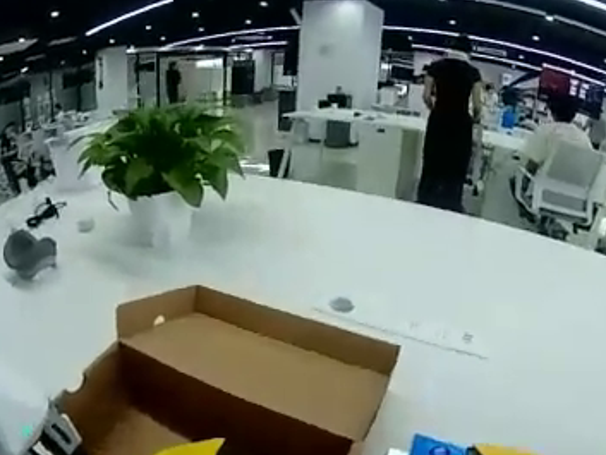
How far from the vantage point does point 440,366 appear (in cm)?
44.6

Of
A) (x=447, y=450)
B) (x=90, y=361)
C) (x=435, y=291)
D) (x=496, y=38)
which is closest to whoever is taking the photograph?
(x=447, y=450)

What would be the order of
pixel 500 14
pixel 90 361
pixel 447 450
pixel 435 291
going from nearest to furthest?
pixel 447 450 → pixel 90 361 → pixel 435 291 → pixel 500 14

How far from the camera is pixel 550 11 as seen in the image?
11.410 ft

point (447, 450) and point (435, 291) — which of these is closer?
point (447, 450)

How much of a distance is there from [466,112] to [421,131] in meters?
0.552

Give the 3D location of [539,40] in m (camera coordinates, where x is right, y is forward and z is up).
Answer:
(3.952, 4.743, 3.527)

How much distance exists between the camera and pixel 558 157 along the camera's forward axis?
1765mm

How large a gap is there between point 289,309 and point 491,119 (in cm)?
510.7

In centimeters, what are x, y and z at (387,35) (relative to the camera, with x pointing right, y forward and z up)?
(140.2, 578.5, 354.9)

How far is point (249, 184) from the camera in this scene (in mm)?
1202

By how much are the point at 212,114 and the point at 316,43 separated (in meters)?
5.360

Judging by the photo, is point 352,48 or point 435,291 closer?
point 435,291

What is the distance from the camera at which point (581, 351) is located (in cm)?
44.8

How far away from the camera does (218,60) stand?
240.55 inches

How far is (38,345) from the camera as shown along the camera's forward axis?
1.521 ft

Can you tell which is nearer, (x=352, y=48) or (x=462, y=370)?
(x=462, y=370)

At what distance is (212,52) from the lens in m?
6.079

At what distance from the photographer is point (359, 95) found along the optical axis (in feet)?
17.875

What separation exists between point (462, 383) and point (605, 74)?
7.116m

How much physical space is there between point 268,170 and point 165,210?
336.4cm

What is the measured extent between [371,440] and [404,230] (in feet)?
1.961

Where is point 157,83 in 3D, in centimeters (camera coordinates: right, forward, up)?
(-286.3, 629.5, 289.6)
